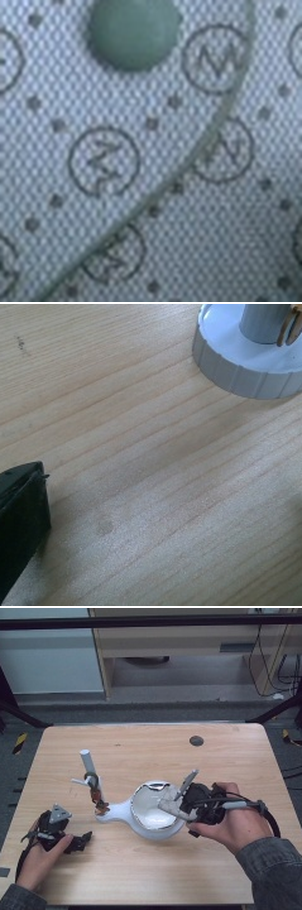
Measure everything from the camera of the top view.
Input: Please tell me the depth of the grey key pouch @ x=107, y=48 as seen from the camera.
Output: Approximately 3.2 inches.
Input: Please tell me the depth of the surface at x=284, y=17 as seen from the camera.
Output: Approximately 3.4 inches.
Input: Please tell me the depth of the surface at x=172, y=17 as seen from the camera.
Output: Approximately 3.2 inches.
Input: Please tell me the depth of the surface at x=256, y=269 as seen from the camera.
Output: Approximately 3.5 inches.
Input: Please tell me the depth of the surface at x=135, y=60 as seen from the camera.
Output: Approximately 3.2 inches.
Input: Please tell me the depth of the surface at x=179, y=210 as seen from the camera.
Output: Approximately 3.4 inches.
